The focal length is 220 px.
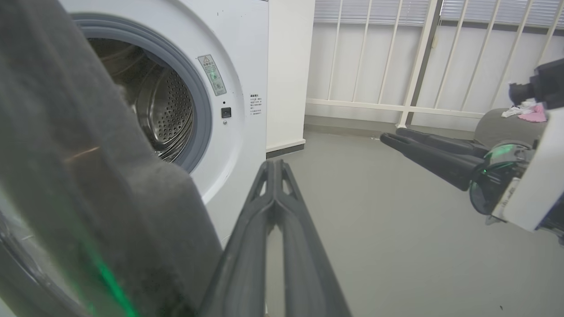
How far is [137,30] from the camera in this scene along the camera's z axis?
0.344m

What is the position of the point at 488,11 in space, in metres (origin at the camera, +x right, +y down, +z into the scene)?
(1.462, -1.038, 1.463)

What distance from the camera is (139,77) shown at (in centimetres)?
69.8

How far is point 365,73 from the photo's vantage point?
1.841 meters

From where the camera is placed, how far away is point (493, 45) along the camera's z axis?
1550 millimetres

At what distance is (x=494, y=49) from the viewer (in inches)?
61.36

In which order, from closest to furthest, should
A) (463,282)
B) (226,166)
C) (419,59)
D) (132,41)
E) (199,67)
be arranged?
1. (132,41)
2. (199,67)
3. (226,166)
4. (463,282)
5. (419,59)

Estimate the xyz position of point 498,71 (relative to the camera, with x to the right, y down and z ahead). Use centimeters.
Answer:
(165.9, -66.7, 161.5)

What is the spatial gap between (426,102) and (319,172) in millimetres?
1309

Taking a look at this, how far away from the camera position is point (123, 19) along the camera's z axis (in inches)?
12.99

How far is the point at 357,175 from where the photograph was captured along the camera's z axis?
4.053 feet

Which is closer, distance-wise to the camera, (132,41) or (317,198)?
(132,41)

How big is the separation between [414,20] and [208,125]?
6.129 feet

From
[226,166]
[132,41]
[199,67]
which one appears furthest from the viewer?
[226,166]

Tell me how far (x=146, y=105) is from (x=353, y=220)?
889 mm

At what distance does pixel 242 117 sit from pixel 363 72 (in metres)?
1.668

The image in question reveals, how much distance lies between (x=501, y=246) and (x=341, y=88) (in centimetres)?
148.0

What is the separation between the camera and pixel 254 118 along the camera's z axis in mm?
516

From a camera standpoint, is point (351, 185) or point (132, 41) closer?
point (132, 41)

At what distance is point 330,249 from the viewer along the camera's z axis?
2.542 feet

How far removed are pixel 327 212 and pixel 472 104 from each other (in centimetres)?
173.6

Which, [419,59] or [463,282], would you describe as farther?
[419,59]

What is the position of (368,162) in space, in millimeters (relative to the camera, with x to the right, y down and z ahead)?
(537, 26, 1384)
